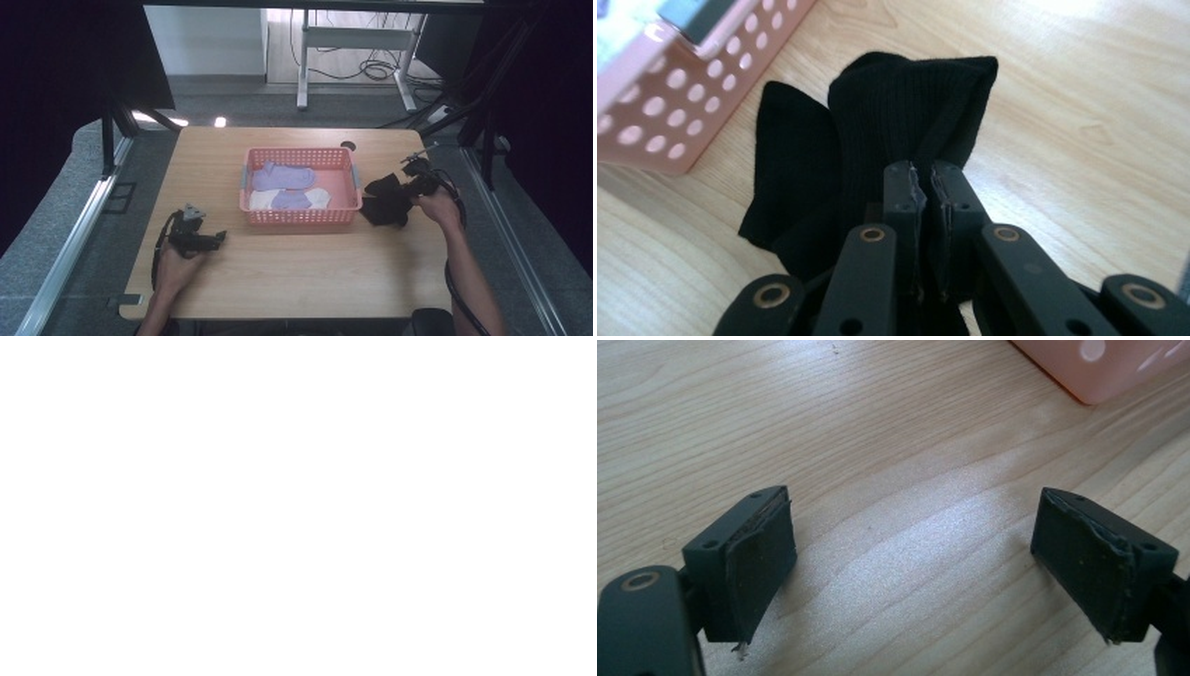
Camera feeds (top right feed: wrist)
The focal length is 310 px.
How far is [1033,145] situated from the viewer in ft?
0.62

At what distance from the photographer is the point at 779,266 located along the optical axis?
0.17 metres

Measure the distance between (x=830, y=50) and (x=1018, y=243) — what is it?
17.2 cm

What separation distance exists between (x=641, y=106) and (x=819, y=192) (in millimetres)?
89

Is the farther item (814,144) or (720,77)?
(814,144)

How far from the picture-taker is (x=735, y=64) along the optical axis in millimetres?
161

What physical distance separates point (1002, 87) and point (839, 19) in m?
0.12

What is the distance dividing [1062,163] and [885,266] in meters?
0.17

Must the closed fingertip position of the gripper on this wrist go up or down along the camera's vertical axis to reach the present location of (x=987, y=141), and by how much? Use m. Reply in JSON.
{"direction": "up", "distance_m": 0.022}

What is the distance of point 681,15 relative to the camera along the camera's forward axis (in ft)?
0.34

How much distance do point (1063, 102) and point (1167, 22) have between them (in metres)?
0.10

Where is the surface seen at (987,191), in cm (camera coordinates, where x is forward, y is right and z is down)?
(18.3, 5.7, 1.4)

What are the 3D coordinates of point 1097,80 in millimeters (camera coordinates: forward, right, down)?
(199, 134, -57)

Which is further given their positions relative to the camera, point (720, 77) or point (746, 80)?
point (746, 80)

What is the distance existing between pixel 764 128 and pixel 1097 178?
206mm

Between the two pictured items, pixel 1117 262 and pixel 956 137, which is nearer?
pixel 956 137

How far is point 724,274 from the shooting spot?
0.558 ft

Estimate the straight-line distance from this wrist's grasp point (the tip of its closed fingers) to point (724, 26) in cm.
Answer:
10.3

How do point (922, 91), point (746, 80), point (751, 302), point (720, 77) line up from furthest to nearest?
point (746, 80) → point (720, 77) → point (922, 91) → point (751, 302)

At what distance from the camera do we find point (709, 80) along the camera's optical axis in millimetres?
150

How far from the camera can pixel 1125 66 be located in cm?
20.1

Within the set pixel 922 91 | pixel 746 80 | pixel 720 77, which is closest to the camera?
pixel 922 91

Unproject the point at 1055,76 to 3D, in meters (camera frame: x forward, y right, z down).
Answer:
(0.198, 0.106, -0.060)

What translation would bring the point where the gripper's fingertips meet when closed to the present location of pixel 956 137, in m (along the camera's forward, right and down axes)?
(0.001, 0.015, -0.018)

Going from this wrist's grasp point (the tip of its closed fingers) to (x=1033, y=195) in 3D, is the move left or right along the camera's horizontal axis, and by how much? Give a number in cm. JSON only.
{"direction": "right", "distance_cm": 7.7}

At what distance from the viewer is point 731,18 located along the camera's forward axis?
0.13 meters

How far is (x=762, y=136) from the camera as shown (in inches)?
7.18
